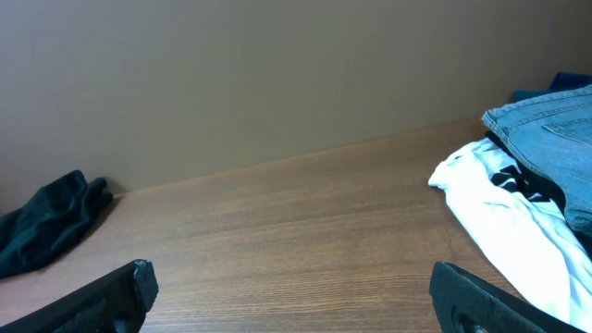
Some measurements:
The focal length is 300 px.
Would you say the denim located at (541, 125) is less than 8 inches from the gripper's fingertips? Reply YES or NO.
Answer: NO
